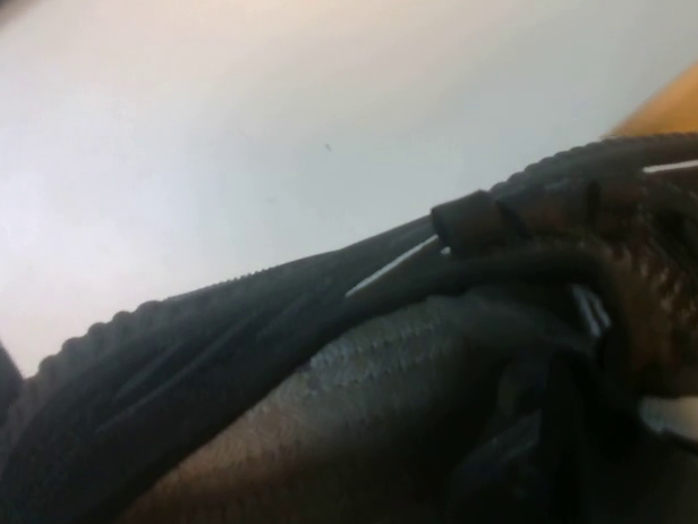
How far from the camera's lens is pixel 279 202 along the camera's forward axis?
0.462m

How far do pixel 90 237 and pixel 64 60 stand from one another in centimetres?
15.8

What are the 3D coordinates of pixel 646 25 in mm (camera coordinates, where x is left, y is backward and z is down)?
(-173, -404, -138)

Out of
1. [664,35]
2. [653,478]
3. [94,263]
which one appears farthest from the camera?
[94,263]

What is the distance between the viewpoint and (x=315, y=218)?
45.0 centimetres

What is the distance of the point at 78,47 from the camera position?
556mm

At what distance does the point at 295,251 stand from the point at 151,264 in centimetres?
11.1

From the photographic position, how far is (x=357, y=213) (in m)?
0.440

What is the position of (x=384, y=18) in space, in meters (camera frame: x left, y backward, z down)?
(-0.024, -0.467, -0.165)

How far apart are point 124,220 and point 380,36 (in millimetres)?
225

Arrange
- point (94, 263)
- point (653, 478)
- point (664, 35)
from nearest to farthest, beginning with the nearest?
point (653, 478), point (664, 35), point (94, 263)

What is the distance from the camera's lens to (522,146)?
41.2 cm

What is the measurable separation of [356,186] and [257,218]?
0.073m

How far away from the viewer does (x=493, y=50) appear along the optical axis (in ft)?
1.421

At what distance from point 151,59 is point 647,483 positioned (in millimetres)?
521

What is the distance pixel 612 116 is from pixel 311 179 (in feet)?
0.620

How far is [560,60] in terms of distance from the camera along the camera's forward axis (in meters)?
0.416

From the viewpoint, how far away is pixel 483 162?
1.372ft

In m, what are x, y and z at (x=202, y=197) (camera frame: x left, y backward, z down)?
(0.104, -0.483, -0.045)

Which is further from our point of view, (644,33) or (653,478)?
(644,33)

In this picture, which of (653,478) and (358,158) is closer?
(653,478)

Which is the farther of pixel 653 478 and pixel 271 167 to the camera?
pixel 271 167

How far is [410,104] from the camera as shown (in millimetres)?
445
